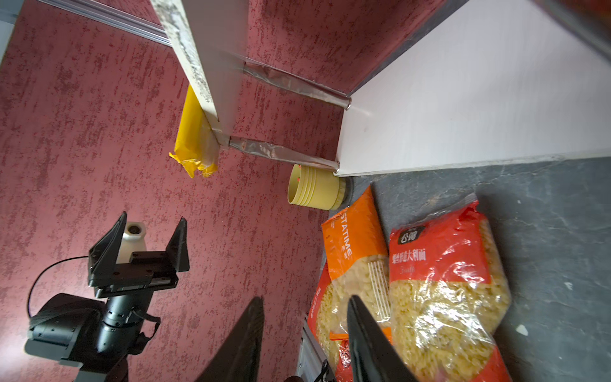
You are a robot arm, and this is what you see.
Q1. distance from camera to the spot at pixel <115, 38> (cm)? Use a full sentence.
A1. In camera coordinates, the spot at pixel <115, 38> has a depth of 62.4 centimetres.

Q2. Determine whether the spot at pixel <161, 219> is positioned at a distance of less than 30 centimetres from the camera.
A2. No

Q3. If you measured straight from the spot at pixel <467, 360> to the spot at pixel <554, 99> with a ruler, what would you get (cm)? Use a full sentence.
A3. As the crow flies, the spot at pixel <467, 360> to the spot at pixel <554, 99> is 23.5 centimetres.

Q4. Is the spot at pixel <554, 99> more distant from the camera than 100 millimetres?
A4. Yes

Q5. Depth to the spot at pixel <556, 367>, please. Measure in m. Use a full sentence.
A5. The spot at pixel <556, 367> has a depth from the camera of 0.188 metres.

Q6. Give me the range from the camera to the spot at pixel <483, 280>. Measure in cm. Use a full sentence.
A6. Looking through the camera, the spot at pixel <483, 280> is about 21.5 centimetres away.

